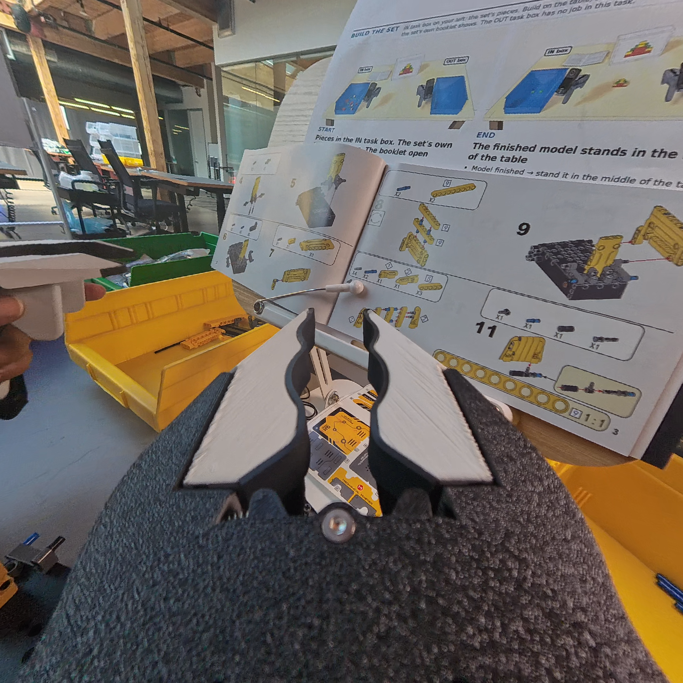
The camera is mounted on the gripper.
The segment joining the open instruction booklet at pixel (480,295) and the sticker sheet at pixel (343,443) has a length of twenty-two centimetres.
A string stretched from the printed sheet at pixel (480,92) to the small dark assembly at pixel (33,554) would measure forty-two centimetres.
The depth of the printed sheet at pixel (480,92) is eighteen centimetres.
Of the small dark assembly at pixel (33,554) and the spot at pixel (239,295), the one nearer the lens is the small dark assembly at pixel (33,554).
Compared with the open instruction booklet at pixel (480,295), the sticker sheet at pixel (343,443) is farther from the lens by fifteen centimetres.
